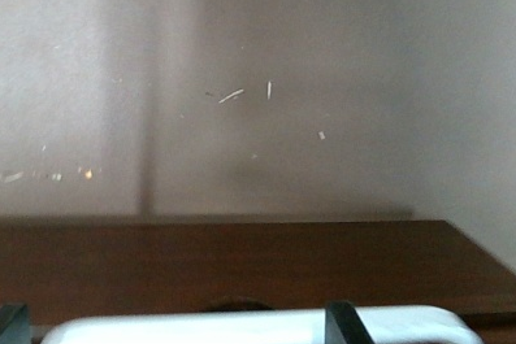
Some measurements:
Say the move that gets the fingers lined up with the white handle seen at (115, 340). Give it in centimeters. A rough figure will do.

left 2, down 1

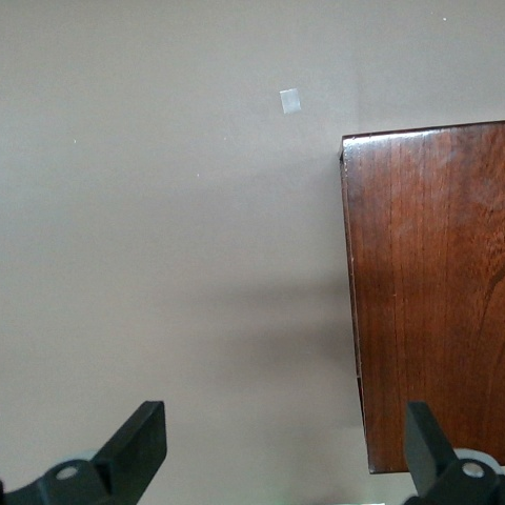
Say the move that gets the fingers lined up with the dark polished wooden box seen at (487, 228). Give it in centimeters. A rough figure will do.

right 17, up 7

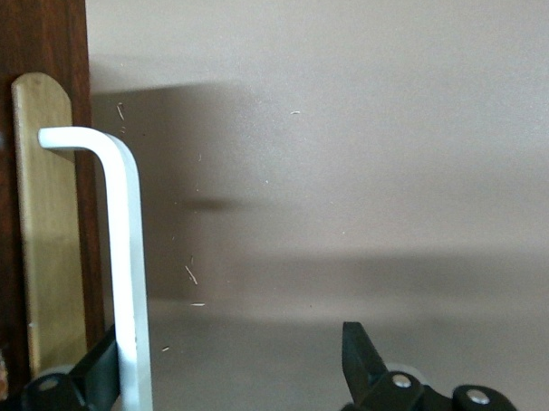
Say the move that gets the fingers lined up with the white handle seen at (120, 173). Give it in centimeters. A rough figure will do.

left 4, up 7

